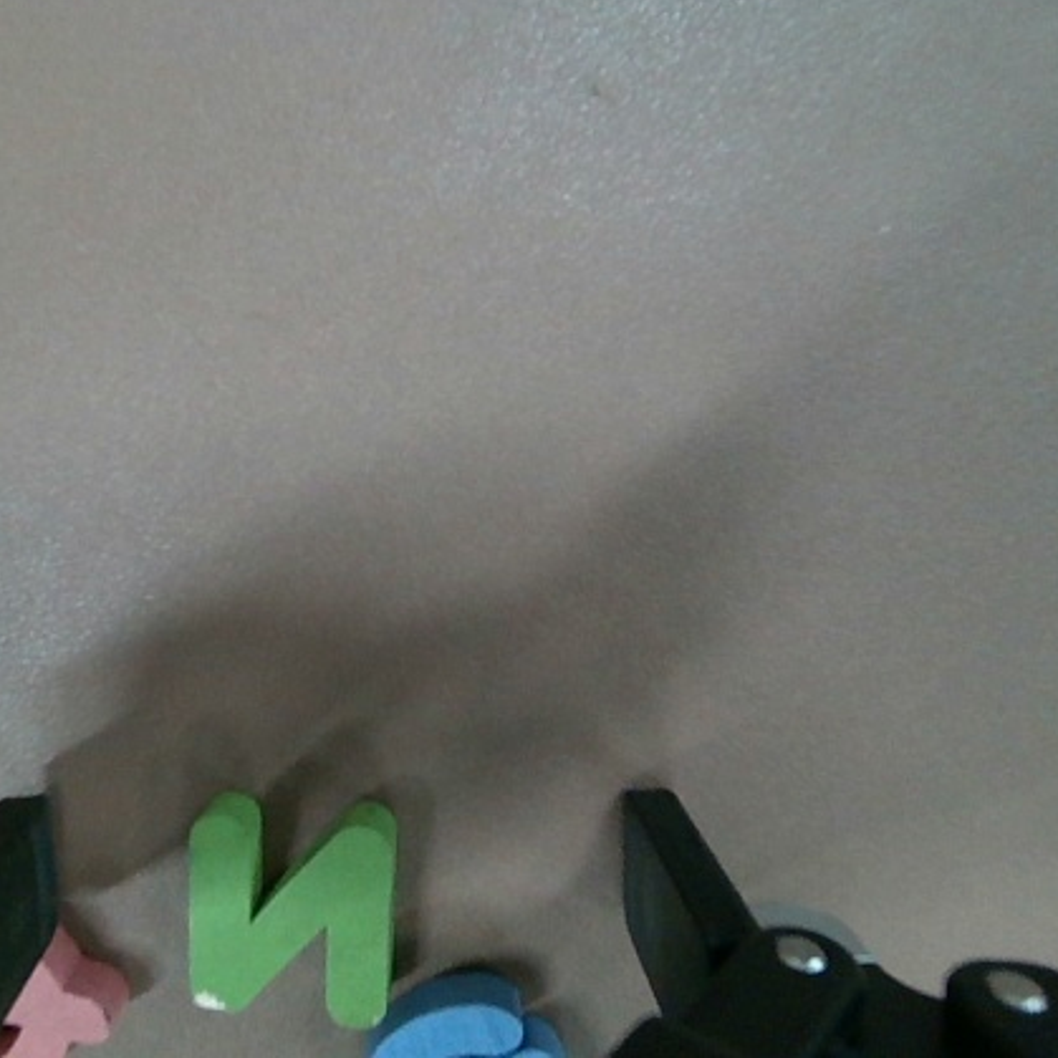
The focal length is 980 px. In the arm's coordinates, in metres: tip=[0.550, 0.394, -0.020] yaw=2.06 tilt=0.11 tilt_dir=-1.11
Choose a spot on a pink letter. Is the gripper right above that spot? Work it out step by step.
Pink letter: at (66, 998)
Spot straight below the gripper: (337, 811)
Gap right in the picture: about -0.038 m
Gap up in the picture: about -0.020 m
Picture right, in the arm's axes = (cos(yaw), sin(yaw)) = (cos(2.06), sin(2.06)) = (-0.470, 0.883)
Picture up, in the arm's axes = (-sin(yaw), cos(yaw)) = (-0.883, -0.470)
Move = gap right * picture right + gap up * picture up = -0.038 * (-0.470, 0.883) + (-0.020) * (-0.883, -0.470) = (0.036, -0.024) m
New position = tip + move = (0.550, 0.394) + (0.036, -0.024) = (0.586, 0.370) m
Distance to move = sqrt(0.036^2 + (-0.024)^2) = 0.043 m
Lined up (within 0.02 m)? 0.043 >= 0.02, so no
